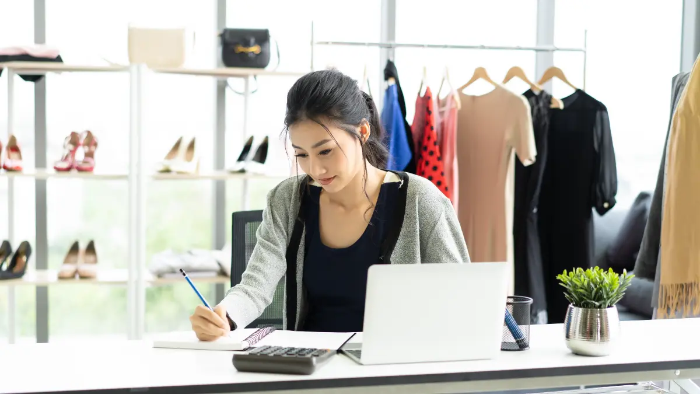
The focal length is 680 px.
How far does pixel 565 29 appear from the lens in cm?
372

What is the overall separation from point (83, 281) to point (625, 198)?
2.96m

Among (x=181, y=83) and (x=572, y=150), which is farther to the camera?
(x=181, y=83)

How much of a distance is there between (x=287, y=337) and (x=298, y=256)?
40 centimetres

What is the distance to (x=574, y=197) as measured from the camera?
2857 mm

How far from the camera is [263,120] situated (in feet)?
11.8

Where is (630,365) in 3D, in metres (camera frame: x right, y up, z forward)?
(0.53, -0.31, 1.27)

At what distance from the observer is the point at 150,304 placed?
3.68 meters

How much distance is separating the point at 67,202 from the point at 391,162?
1.78m

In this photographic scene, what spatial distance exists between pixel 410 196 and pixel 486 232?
1.14 m

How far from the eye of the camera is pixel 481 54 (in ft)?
12.1

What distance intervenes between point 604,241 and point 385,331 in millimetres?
2766

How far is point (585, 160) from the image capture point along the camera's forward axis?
2.84 meters

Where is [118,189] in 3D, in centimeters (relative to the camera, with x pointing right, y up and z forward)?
(-123, 4, 359)

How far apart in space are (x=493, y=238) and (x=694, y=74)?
3.21ft

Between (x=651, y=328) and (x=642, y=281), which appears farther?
(x=642, y=281)

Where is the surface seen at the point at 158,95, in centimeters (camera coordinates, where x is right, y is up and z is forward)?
(-99, 52, 351)

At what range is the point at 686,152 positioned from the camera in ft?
7.65

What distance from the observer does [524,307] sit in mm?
1364

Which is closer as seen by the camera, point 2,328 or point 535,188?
point 535,188

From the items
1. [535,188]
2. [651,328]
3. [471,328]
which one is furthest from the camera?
[535,188]

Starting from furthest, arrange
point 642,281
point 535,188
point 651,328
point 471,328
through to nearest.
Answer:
point 642,281 > point 535,188 > point 651,328 > point 471,328

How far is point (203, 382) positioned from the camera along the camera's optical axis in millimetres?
1121
